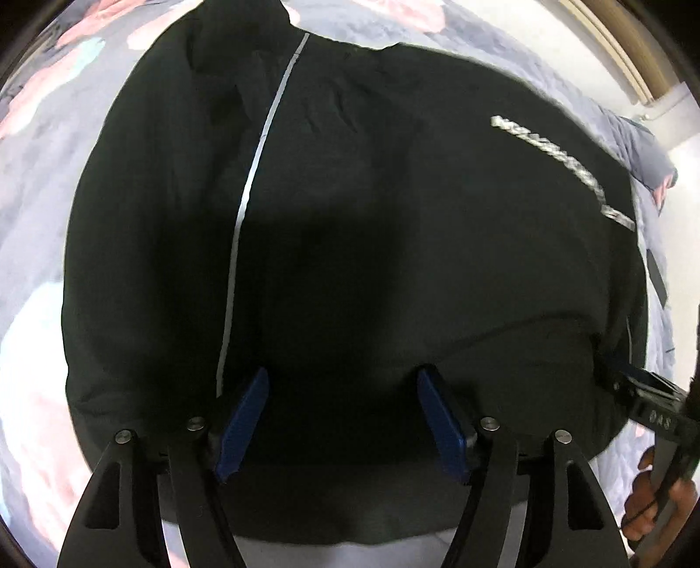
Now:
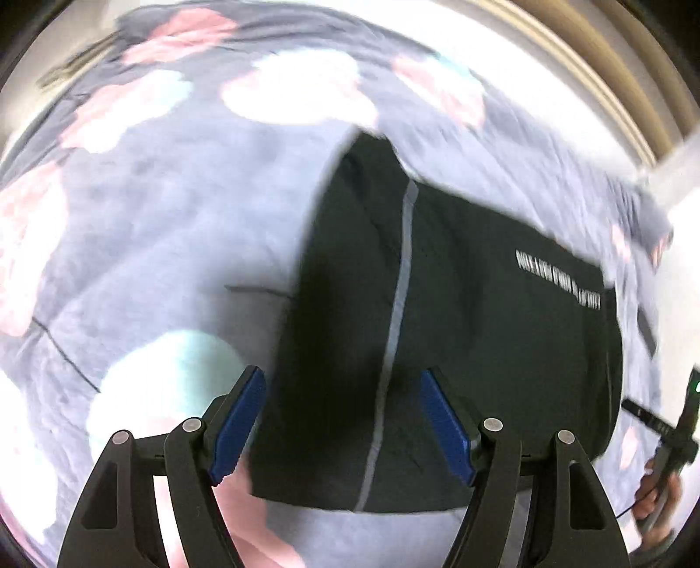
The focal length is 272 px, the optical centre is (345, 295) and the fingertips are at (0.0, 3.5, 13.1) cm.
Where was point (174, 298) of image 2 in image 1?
[43, 248]
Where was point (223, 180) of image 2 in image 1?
[103, 113]
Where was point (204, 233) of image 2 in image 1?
[75, 171]
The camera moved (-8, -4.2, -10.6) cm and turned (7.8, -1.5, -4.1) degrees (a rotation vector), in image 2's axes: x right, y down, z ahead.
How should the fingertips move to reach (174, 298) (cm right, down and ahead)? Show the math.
In image 1: (43, 248)
Lens distortion: too large to triangulate
Estimated depth ≈ 22.7 cm
Right of the camera ≈ -16.6 cm
Down from the camera ≈ 0.2 cm
Offset = (right, down, depth) − fingertips = (-16.6, 0.2, 22.7) − (0.0, 3.5, 13.1) = (-16.6, -3.3, 9.6) cm
Between the fingers? no
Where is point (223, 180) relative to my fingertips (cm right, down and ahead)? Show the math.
In image 1: (103, 113)
Lens distortion: too large to triangulate
Estimated depth ≈ 26.5 cm
Right of the camera ≈ -13.8 cm
Down from the camera ≈ -13.1 cm
Offset = (right, down, depth) − fingertips = (-13.8, -13.1, 26.5) − (0.0, 3.5, 13.1) = (-13.8, -16.6, 13.4) cm
Between the fingers? no
